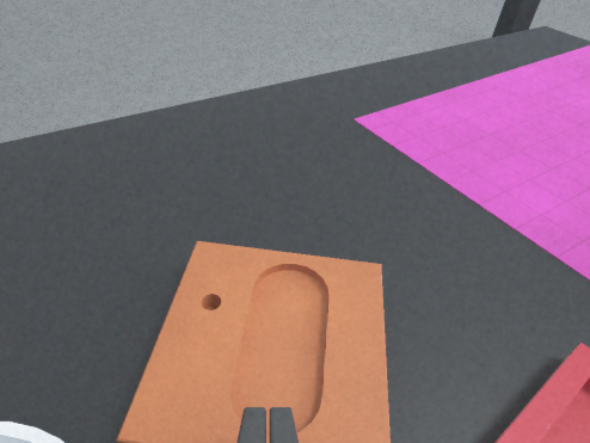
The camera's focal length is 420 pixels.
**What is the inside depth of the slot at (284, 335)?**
approximately 0.4 cm

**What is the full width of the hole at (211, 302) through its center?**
approximately 0.7 cm

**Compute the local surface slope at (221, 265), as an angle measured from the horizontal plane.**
approximately 0 degrees

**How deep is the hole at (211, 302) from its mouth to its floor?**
approximately 0.7 cm

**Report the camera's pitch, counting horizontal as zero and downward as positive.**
approximately 43 degrees

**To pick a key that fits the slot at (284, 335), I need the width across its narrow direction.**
approximately 2.7 cm

